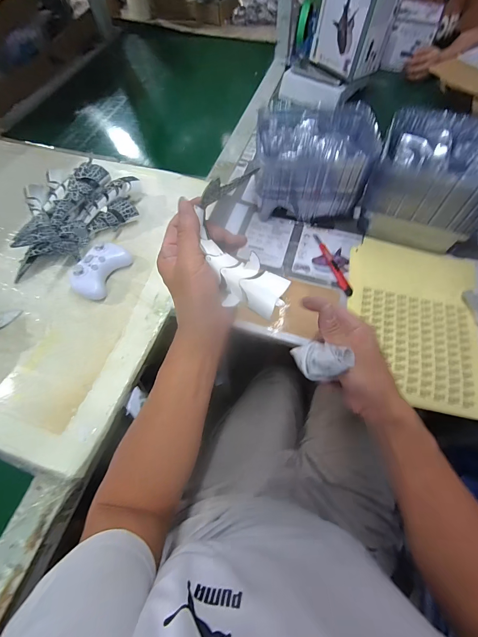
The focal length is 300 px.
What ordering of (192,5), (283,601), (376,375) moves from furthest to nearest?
(192,5)
(376,375)
(283,601)

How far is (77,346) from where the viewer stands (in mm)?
487

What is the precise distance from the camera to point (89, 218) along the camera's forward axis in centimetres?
56.6

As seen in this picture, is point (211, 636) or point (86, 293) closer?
point (211, 636)

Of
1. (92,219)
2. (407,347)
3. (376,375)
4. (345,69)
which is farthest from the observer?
(345,69)

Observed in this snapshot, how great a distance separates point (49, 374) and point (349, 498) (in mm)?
525

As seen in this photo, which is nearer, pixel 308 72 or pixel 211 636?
pixel 211 636

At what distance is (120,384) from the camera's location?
446 millimetres

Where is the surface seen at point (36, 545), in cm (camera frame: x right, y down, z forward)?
(-24.8, 27.8, 36.5)

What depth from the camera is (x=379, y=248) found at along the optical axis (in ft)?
1.94

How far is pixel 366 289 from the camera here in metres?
0.54

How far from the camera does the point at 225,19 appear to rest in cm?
107.3

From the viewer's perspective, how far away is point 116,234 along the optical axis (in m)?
0.60

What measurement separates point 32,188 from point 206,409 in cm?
59.9

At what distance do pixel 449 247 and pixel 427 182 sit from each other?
0.15m

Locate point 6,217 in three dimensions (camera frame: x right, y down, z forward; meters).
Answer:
(-0.518, -0.226, 0.664)

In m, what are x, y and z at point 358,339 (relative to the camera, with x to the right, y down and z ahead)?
(0.136, 0.024, 0.340)

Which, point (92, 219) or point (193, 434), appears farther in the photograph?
point (92, 219)

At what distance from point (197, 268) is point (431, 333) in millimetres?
420

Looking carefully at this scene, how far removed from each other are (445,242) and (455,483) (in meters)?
0.43

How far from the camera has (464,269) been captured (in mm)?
567

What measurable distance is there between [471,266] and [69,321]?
747 mm

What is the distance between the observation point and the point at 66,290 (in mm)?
537
